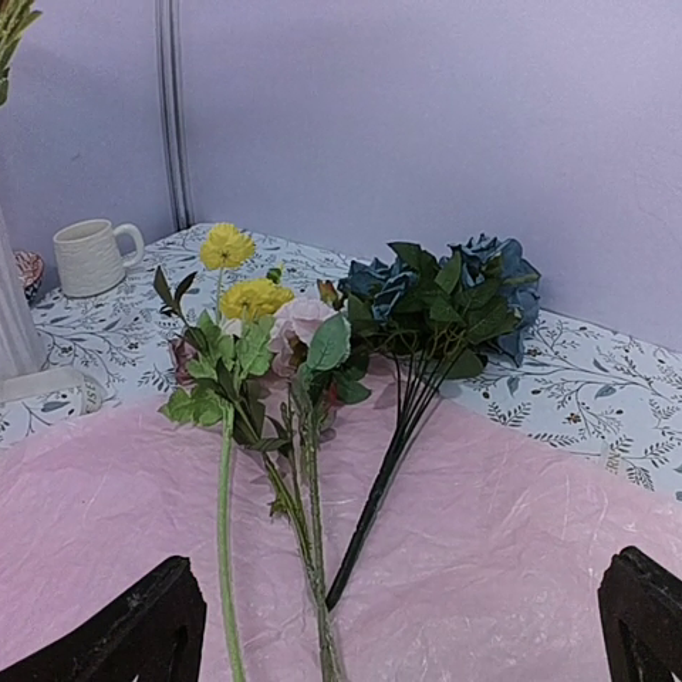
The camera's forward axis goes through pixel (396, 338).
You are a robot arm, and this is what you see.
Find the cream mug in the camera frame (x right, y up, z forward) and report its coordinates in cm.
[-41.4, 10.4, 56.4]
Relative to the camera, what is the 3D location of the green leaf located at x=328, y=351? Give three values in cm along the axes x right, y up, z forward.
[-5.5, -1.1, 40.0]
